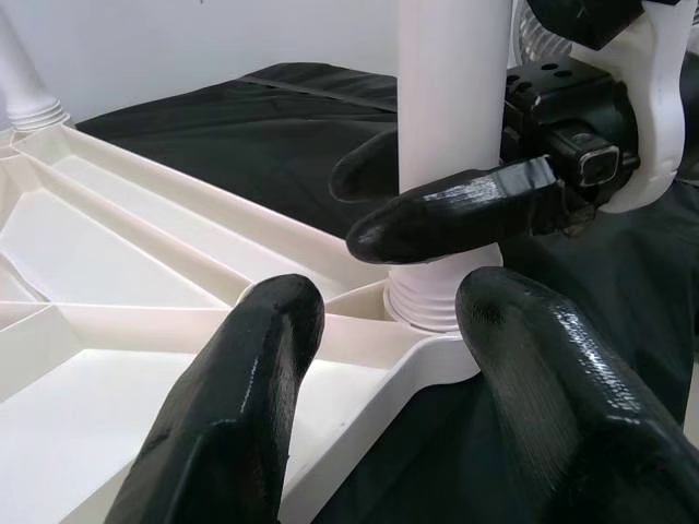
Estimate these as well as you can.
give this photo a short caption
black robot grippers work around a white post on a white plastic frame.
Say the depth of the threaded collar at (437, 300).
Roughly 15.7 cm
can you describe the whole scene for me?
a white ribbed plastic piece with upright white posts sits on black fabric, in front of a pale wall. two black gripper fingers reach in from the bottom, and another black gripper on the right is at the nearer post.
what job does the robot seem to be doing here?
fitting or removing a white post
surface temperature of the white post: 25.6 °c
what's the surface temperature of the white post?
25.6 °c
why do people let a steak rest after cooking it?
resting helps the meat hold on to its juices when you cut it.
